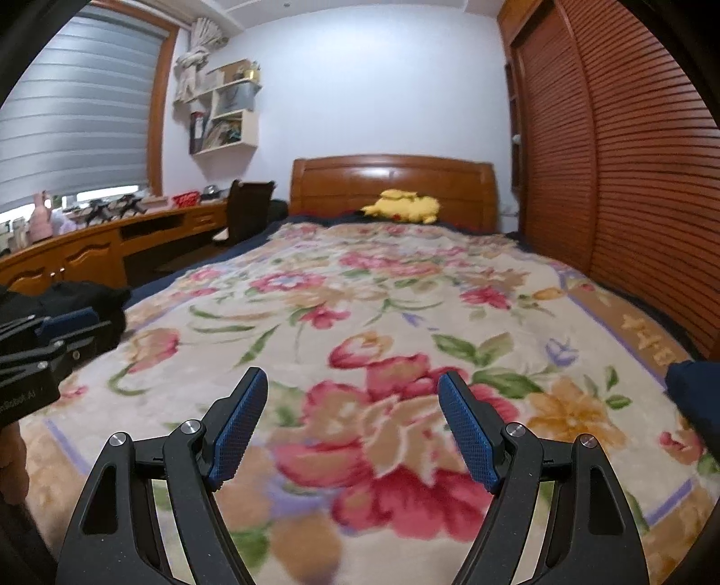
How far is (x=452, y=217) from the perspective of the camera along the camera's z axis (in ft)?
5.561

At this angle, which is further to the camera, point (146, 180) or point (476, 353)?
point (146, 180)

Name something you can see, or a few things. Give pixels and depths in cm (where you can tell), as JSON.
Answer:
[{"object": "blanket", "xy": [383, 293], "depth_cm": 64.5}, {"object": "dark blue cloth", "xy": [695, 396]}]

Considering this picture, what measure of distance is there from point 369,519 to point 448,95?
2.234 m

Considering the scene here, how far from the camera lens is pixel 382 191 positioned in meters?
1.759

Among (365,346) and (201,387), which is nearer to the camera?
(201,387)

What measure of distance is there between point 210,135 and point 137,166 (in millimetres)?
658

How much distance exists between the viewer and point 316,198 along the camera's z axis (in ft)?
6.072

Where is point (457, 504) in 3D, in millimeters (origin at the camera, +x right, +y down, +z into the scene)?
(88, 171, 173)

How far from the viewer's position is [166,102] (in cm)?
131.1

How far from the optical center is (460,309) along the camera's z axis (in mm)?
547

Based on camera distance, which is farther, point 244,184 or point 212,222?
point 212,222

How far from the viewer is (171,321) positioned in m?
0.493

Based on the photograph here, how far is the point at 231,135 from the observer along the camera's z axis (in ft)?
5.566

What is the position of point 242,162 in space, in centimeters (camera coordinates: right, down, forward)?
(-88.7, -110.4, 193.7)

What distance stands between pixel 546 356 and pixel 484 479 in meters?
0.395

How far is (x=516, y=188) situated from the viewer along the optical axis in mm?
1580

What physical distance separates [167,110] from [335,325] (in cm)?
215.5
